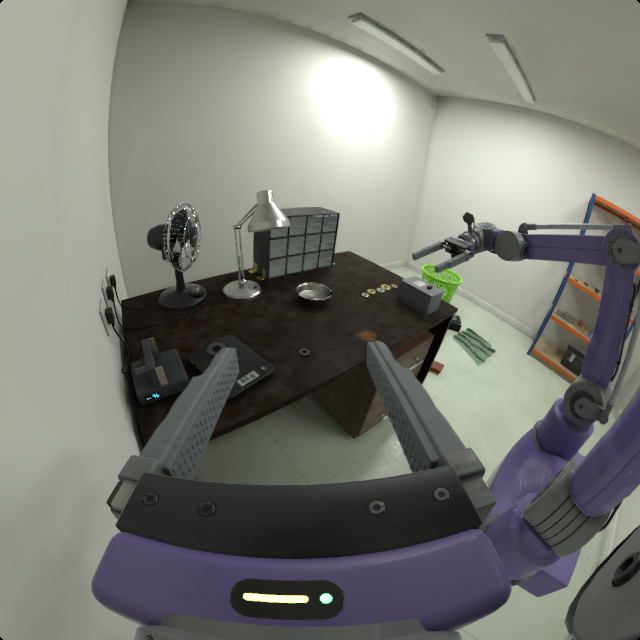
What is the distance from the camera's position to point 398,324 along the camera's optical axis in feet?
3.423

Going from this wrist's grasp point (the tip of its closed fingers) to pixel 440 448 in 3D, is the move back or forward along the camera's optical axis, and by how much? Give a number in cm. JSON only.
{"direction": "back", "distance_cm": 9.2}

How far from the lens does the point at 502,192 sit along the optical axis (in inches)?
94.76

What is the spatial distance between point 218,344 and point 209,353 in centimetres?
4.8

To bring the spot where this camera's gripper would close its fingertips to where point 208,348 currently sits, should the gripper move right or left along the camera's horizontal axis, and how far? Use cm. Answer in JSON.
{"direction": "left", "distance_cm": 32.4}

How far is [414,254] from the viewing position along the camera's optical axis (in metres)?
0.666

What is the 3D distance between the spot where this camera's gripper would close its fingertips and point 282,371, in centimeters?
61.9

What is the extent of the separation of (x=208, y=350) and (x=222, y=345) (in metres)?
0.047

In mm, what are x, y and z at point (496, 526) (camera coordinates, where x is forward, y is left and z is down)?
(299, -303, 355)

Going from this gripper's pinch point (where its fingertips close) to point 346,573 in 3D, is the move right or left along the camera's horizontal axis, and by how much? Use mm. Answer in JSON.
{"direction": "right", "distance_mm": 16}

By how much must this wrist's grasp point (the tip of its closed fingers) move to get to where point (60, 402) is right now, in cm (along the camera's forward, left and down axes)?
(3.1, 28.4, 7.1)

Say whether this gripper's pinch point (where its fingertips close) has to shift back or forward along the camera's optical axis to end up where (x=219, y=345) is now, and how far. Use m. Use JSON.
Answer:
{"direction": "forward", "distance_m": 0.619}

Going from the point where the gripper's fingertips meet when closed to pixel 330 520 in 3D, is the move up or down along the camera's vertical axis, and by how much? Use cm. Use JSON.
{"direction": "down", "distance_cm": 1.8}

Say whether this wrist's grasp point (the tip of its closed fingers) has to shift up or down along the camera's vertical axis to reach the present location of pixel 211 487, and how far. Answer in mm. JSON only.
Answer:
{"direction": "down", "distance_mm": 16}

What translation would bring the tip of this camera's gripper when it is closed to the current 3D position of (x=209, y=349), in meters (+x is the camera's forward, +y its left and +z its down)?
(0.597, 0.319, 0.065)

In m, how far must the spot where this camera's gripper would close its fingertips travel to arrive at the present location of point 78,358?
0.404

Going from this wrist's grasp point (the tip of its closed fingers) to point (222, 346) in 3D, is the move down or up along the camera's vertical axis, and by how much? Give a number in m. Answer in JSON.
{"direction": "down", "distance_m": 0.057}

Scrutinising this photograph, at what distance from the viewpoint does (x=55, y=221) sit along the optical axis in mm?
275

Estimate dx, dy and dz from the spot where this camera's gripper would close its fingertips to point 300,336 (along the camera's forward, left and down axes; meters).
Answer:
(0.746, 0.054, 0.032)
